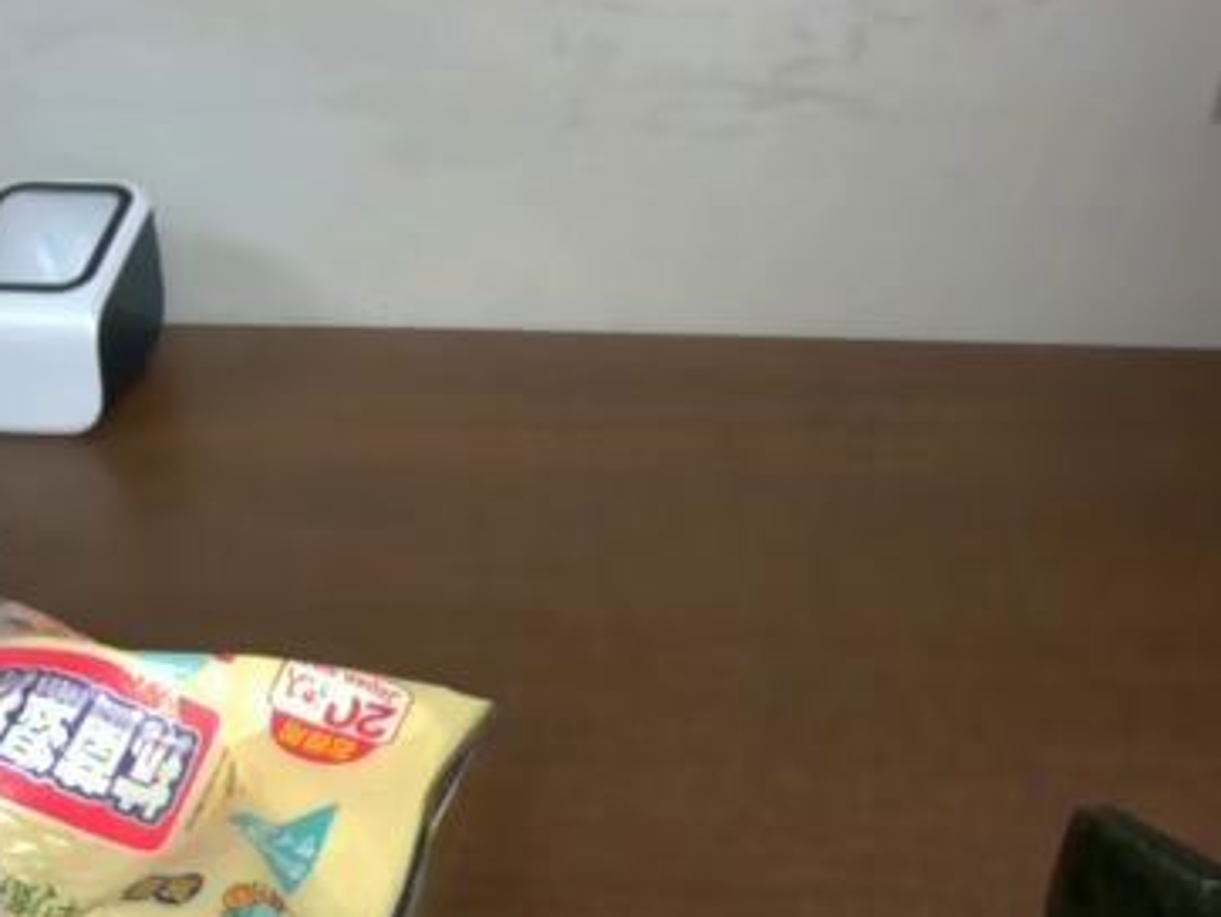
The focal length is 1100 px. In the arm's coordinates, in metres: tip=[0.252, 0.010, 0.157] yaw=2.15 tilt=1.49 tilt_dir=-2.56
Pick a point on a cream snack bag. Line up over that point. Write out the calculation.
Cream snack bag: pixel (204, 793)
Going straight down, the gripper lands: below the picture
Offset right in the picture ~ -0.081 m
Offset up in the picture ~ 0.139 m
Picture right, in the arm's axes = (cos(yaw), sin(yaw)) = (cos(2.15), sin(2.15)) = (-0.547, 0.837)
Picture up, in the arm's axes = (-sin(yaw), cos(yaw)) = (-0.837, -0.547)
Move = offset right * picture right + offset up * picture up = -0.081 * (-0.547, 0.837) + 0.139 * (-0.837, -0.547) = (-0.072, -0.144) m
Goal = tip + move = (0.252, 0.010) + (-0.072, -0.144) = (0.180, -0.134) m
Length of the move = sqrt((-0.072)**2 + (-0.144)**2) = 0.161 m
Lined up before the move (within 0.02 m)? 0.161 >= 0.02, so no
